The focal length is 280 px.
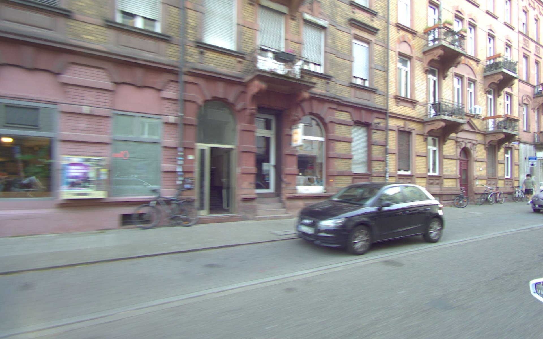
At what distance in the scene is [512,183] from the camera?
19737mm

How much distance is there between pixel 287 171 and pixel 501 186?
17.8 metres

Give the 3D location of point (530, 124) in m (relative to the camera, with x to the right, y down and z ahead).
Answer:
(20.26, -3.59, 21.95)

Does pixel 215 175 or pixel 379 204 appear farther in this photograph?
pixel 215 175

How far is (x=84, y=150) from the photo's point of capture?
7.15m

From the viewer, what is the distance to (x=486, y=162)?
60.9 feet

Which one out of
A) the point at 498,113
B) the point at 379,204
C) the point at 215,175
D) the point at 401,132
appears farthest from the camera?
the point at 498,113

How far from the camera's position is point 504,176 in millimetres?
19667

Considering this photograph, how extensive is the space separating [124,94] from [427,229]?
859 centimetres

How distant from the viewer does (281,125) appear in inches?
404

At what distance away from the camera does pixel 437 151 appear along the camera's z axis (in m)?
15.5

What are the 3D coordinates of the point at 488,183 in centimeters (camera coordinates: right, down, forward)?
(1422, 77, 1841)

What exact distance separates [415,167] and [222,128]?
392 inches

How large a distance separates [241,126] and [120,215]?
14.3 ft

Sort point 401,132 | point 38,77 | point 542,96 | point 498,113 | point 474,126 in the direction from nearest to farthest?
point 38,77 → point 401,132 → point 474,126 → point 498,113 → point 542,96

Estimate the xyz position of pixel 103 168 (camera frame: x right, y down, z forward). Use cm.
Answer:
(-442, -7, 722)

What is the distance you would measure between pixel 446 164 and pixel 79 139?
56.5 ft

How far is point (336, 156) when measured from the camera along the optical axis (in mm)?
11551

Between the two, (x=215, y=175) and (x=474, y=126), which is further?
(x=474, y=126)

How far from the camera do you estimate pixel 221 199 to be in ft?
37.2

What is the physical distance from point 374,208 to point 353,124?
23.6ft

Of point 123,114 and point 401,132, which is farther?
point 401,132

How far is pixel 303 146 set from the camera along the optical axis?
38.3 feet
